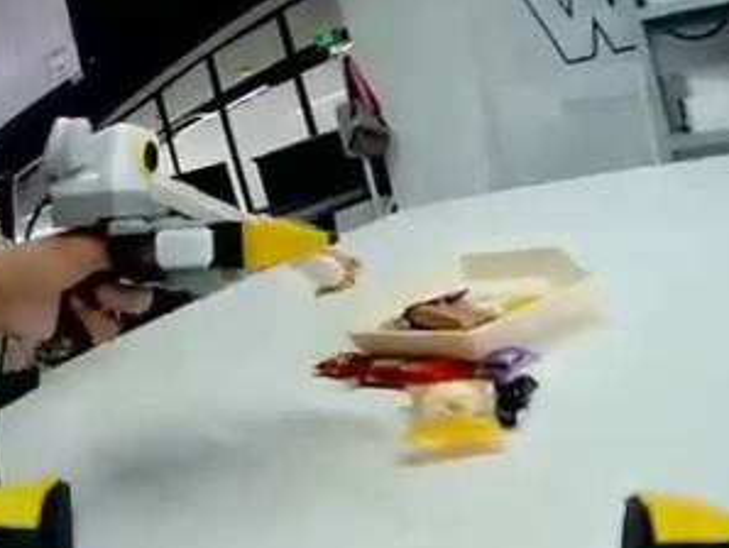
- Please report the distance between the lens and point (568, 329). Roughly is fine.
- 37 cm.
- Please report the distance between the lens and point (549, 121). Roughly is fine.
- 121 cm.
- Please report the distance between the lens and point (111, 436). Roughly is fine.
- 38 cm.
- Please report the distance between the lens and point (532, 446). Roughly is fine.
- 24 cm.
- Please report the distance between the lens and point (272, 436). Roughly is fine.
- 33 cm.
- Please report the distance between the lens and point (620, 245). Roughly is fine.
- 53 cm.
